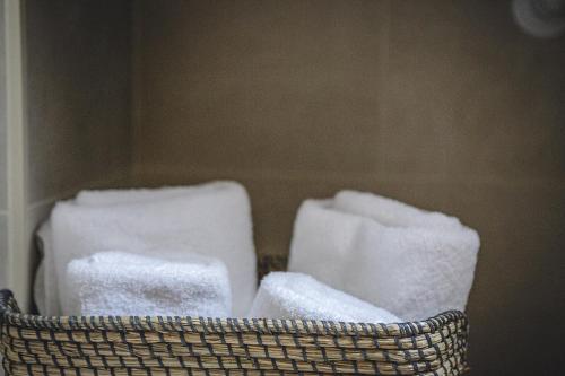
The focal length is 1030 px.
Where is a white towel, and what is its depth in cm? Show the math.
Location: (153, 229)
Edge pixels: (40, 236), (250, 227)
Span in the image = √((250 − 40)² + (236 − 227)²) = 210 px
Actual span ≈ 18.0 cm
Depth = focal length × actual span ÷ span in the image = 1030 × 18.0 ÷ 210 = 88.3 cm
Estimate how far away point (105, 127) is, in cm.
97.5
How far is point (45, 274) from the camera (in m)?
0.826
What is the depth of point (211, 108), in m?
1.036
